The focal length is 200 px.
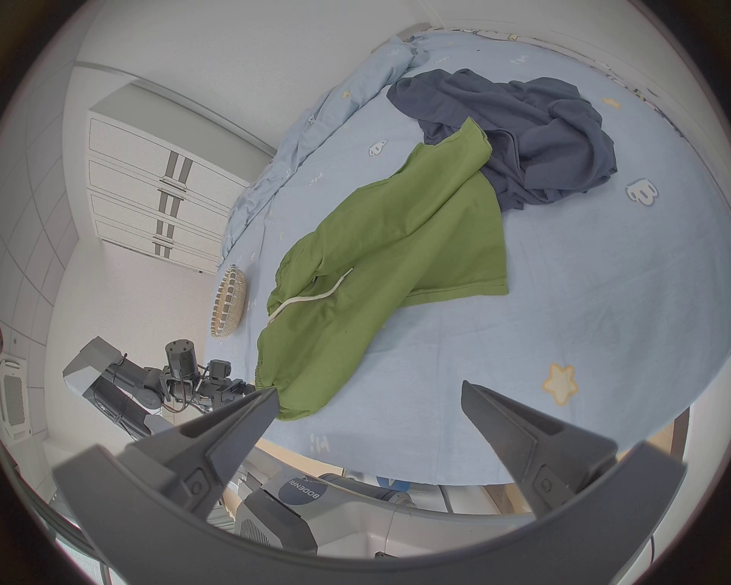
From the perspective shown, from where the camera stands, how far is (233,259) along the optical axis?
3.155 feet

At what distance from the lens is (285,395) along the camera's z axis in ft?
0.984

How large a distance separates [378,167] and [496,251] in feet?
0.958

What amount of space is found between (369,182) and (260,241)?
52.4 cm

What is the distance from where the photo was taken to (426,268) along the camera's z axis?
0.666 ft

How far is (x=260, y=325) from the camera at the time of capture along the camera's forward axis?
50.3 cm

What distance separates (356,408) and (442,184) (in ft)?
1.027

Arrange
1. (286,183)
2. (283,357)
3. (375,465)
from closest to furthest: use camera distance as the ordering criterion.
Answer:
(375,465)
(283,357)
(286,183)

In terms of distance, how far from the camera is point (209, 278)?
86.27 inches

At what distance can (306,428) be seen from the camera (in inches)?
11.62

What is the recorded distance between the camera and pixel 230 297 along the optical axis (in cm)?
53.0

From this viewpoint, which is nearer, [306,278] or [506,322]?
[506,322]

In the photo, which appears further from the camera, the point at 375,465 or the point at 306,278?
the point at 306,278

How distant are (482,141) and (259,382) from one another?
0.520 m

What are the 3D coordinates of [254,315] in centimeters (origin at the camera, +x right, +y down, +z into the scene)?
(-32.9, 6.8, 54.0)

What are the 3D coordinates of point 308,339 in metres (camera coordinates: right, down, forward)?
(-0.098, 0.081, 0.331)

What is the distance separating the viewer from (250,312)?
564mm

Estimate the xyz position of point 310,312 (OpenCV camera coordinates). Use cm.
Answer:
(-9.1, 3.3, 32.4)

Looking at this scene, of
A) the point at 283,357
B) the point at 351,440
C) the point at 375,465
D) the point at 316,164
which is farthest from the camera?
the point at 316,164

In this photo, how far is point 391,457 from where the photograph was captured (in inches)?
7.74

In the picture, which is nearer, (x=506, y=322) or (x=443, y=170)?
(x=506, y=322)

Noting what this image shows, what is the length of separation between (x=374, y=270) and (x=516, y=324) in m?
0.190

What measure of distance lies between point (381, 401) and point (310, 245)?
0.239 metres
